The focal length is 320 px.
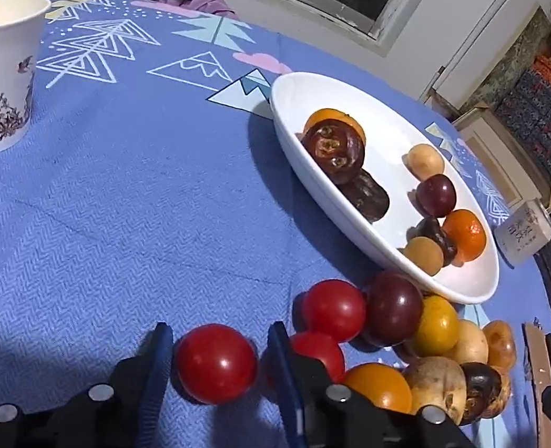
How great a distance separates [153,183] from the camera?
6.69 inches

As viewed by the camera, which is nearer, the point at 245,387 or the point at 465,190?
the point at 245,387

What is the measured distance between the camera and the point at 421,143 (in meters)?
0.352

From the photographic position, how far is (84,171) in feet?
0.502

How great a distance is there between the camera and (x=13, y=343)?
0.087m

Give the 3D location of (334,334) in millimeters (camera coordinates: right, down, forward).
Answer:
(28, 50, 141)

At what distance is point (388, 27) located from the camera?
1213mm

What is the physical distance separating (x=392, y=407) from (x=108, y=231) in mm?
150

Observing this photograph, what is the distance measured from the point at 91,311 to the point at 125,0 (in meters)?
0.449

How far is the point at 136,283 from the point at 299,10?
132.6cm

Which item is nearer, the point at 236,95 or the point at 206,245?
the point at 206,245

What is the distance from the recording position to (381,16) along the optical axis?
1190 millimetres

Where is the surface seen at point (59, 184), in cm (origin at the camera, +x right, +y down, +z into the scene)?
(-11.0, -2.3, 14.0)

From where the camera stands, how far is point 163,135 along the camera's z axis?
19.9 cm

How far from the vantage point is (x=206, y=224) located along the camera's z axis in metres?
0.168

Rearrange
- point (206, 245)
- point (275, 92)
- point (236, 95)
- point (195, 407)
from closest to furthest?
1. point (195, 407)
2. point (206, 245)
3. point (275, 92)
4. point (236, 95)

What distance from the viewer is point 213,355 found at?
0.103 metres

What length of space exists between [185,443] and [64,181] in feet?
0.459

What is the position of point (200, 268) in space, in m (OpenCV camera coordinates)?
(-0.036, 0.021, 0.150)

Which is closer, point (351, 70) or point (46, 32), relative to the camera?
point (46, 32)

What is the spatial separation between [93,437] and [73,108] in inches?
8.15

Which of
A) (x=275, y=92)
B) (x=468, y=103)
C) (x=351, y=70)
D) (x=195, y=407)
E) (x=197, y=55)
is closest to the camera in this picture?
(x=195, y=407)

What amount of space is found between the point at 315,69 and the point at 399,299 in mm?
360
